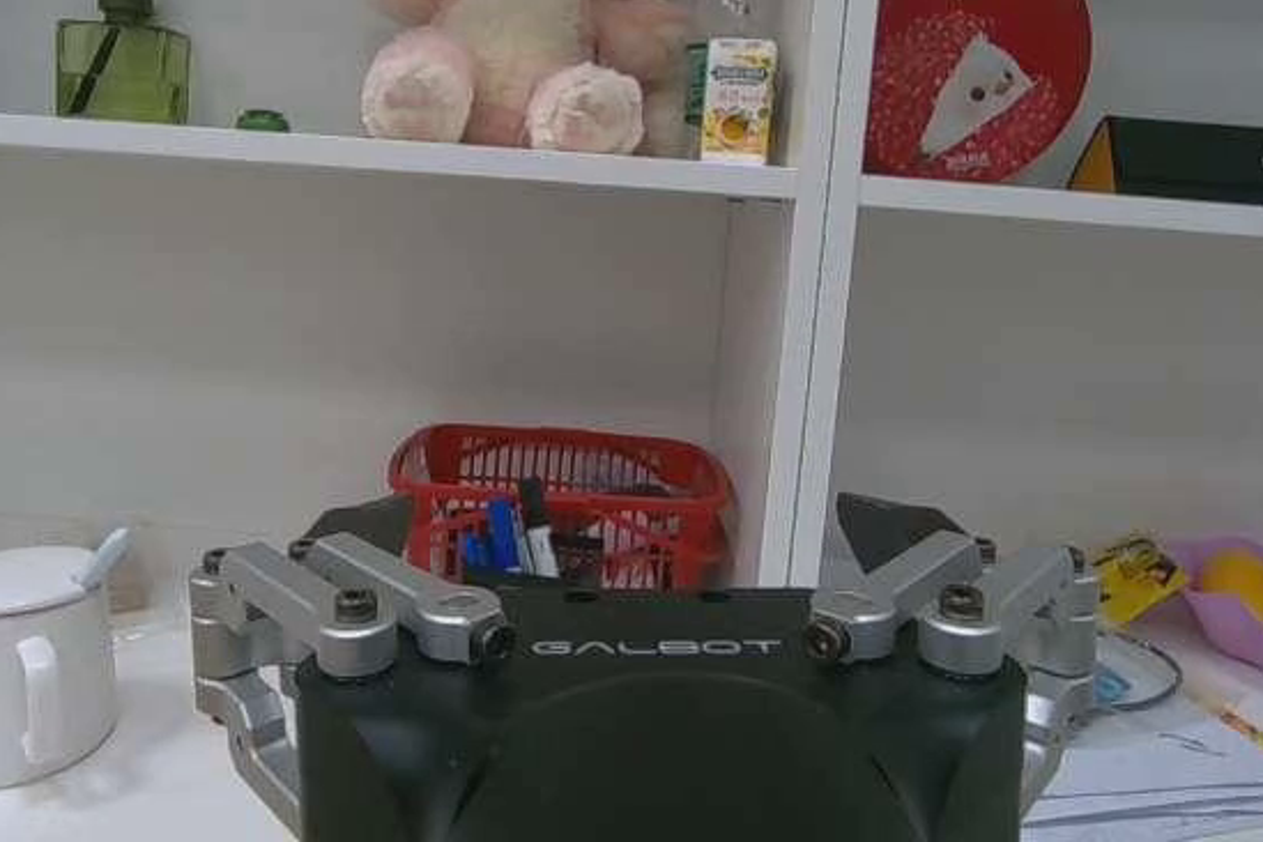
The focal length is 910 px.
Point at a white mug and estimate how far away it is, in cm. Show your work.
Position in the image: (17, 679)
Edges: (16, 550), (16, 783)
Size in pixels = 783 - 550 = 233 px
Actual size ~ 11.7 cm
Depth = focal length * actual size / size in pixels = 910 * 11.7 / 233 = 45.7 cm
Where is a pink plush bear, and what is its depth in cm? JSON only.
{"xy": [544, 47], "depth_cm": 63.4}
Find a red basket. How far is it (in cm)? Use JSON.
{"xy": [666, 541], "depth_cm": 61.9}
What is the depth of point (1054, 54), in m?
0.686
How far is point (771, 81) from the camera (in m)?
0.562
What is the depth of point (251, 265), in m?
0.780
